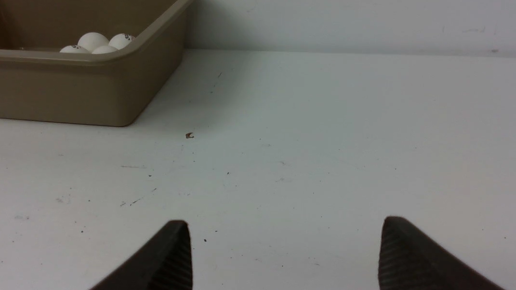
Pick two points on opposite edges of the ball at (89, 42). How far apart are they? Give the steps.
Actual size ≈ 3.1 cm
Edge pixels: (80, 46), (104, 36)
Size in pixels = √((104 - 80)² + (46 - 36)²) = 26 px
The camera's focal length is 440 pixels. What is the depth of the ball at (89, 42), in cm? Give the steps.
Distance = focal length × actual size / size in pixels = 440 × 3.1 / 26 = 52.5 cm
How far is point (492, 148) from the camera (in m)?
0.400
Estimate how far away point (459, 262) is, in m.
0.091
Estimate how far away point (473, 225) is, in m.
0.323
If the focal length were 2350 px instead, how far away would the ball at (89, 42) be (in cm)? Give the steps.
Distance = focal length × actual size / size in pixels = 2350 × 3.1 / 26 = 280.2 cm
